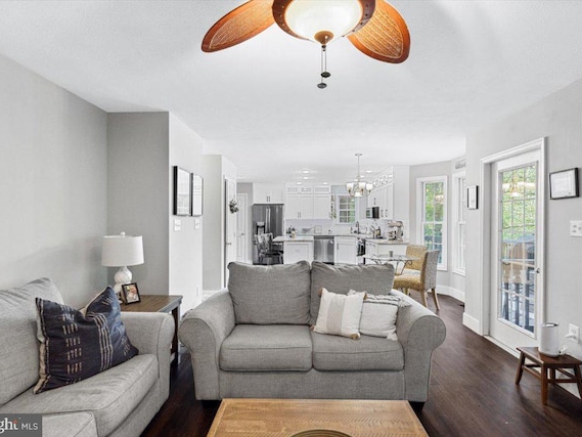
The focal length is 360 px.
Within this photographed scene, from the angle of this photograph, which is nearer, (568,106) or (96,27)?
(96,27)

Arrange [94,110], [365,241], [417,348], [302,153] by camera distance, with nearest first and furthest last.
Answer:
[417,348] → [94,110] → [302,153] → [365,241]

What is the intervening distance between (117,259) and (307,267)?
163cm

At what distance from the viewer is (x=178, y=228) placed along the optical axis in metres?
4.00

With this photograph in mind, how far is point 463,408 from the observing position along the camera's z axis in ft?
8.34

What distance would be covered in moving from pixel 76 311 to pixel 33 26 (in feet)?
5.37

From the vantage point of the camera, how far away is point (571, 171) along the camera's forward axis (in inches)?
109

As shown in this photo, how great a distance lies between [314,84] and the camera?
9.54 ft

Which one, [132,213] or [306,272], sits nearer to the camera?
[306,272]

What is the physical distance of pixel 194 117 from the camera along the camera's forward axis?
3.86 meters

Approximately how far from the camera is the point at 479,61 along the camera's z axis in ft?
7.99

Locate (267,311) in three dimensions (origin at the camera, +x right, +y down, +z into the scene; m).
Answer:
(-0.20, 0.78, 3.06)

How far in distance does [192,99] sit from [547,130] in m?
3.14

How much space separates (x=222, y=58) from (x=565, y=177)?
2.79 m

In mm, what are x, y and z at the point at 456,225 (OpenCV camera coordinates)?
(2854, 123, 6185)

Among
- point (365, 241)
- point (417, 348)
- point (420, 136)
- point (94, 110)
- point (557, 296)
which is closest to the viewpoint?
point (417, 348)

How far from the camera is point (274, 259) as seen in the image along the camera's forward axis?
426 inches

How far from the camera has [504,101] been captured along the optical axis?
325 cm

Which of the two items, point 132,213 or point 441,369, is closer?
point 441,369

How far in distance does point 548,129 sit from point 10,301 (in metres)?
4.14

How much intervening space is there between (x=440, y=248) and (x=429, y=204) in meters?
0.87

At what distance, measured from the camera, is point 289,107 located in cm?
351

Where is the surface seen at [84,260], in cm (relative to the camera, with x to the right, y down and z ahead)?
(-190, 39, 339)
